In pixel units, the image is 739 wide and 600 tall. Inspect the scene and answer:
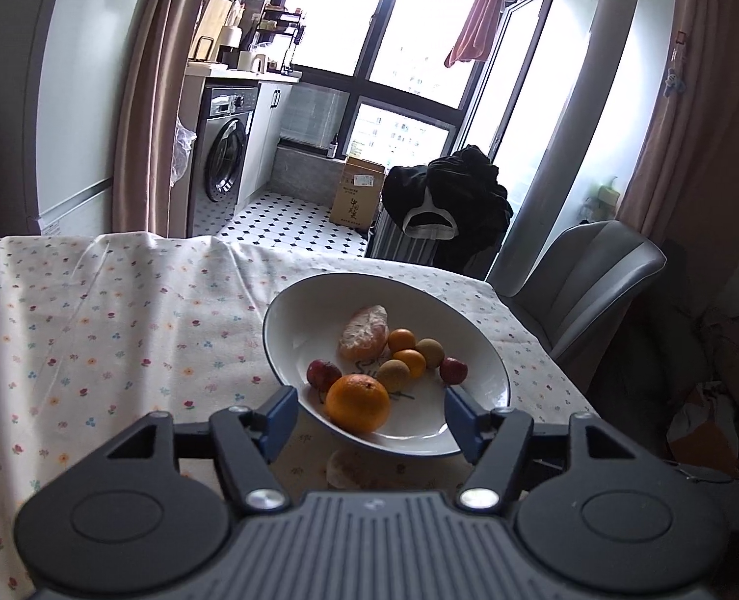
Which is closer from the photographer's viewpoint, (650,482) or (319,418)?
(650,482)

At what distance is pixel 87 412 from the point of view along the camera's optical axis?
0.179 m

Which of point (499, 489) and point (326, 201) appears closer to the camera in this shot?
point (499, 489)

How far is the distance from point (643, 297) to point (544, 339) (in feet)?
1.538

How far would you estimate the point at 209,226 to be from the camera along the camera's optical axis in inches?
68.20

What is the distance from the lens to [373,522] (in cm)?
5.3

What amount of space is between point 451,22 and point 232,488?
111.66 inches

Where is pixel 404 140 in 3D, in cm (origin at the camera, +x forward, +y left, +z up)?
(258.1, -26.1, 121.3)

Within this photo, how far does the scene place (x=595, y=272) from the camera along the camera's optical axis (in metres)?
0.967

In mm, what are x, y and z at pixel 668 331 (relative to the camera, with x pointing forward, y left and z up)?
(976, -1072, -109)

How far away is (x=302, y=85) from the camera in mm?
2347

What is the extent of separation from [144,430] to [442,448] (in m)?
0.191

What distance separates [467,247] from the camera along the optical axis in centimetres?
117.0

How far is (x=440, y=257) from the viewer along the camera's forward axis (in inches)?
48.11

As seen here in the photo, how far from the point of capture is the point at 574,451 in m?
0.068

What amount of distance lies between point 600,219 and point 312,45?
2.306 m

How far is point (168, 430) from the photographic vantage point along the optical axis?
0.077m

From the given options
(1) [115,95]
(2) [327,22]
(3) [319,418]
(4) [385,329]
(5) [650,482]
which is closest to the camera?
(5) [650,482]

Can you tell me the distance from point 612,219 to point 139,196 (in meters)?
1.558

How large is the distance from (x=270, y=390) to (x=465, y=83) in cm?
269.5

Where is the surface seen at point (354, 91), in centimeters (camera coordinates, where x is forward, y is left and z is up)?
(235.6, 11.5, 152.1)

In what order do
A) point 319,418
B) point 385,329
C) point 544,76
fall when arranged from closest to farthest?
point 319,418, point 385,329, point 544,76
